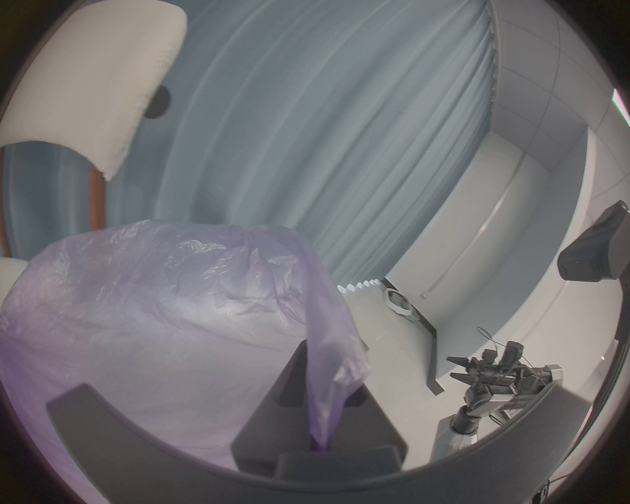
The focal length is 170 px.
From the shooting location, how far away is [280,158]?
45.9 centimetres

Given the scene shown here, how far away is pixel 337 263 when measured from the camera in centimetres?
111.0

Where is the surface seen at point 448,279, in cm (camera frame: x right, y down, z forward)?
(169.1, 33.3, 179.1)

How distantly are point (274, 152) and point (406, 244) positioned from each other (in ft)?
6.415

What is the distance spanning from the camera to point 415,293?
2.045 meters

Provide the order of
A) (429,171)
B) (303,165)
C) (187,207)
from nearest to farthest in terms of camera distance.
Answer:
(187,207) < (303,165) < (429,171)

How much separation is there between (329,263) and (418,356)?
1.249 meters

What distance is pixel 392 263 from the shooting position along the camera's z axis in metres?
2.084

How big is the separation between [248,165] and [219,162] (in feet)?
0.272

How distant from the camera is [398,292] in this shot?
2.081 metres

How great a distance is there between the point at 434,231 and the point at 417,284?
74.1 centimetres

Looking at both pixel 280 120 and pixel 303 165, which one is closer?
pixel 280 120

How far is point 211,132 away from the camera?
1.001 ft

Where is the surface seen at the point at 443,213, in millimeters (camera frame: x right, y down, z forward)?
(1674, -514, 1850)

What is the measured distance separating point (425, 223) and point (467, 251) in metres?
0.654

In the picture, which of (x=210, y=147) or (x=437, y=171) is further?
(x=437, y=171)

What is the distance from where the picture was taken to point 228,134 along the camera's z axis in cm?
32.3

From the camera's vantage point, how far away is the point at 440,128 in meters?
0.723

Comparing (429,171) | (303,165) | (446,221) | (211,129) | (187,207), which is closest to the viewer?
(211,129)

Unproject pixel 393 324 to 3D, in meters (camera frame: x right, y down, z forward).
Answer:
(0.800, 0.726, 1.540)

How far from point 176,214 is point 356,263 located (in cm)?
121.4

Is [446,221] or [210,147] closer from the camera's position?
[210,147]

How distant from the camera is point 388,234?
1299 mm
